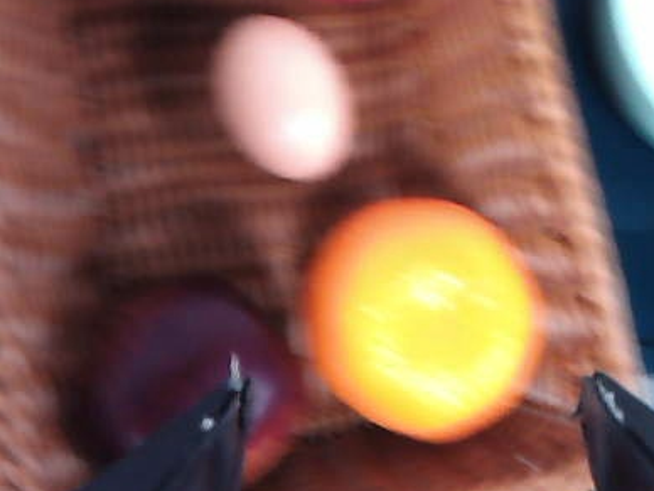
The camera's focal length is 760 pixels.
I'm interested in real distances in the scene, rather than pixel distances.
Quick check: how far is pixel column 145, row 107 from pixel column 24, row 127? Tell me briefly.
Best guess: 1.9 inches.
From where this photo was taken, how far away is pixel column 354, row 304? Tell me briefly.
Around 9.4 inches.
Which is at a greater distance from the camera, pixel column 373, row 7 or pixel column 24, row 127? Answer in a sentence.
Pixel column 373, row 7 is the farther one.
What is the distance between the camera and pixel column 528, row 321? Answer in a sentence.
It's 9.7 inches away.
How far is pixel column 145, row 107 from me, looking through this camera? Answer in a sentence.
The camera is 11.5 inches from pixel column 145, row 107.
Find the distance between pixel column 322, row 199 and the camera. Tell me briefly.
Around 11.8 inches.
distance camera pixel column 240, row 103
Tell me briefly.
About 10.4 inches.
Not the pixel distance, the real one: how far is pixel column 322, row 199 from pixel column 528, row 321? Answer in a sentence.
I'd say 3.8 inches.
